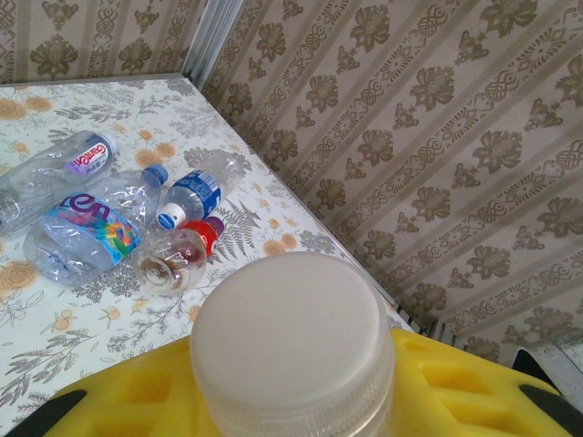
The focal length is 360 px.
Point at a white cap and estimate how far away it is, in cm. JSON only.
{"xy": [291, 332], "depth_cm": 6.6}
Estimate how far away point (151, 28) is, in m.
0.616
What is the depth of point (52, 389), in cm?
31.6
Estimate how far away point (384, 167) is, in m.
0.641
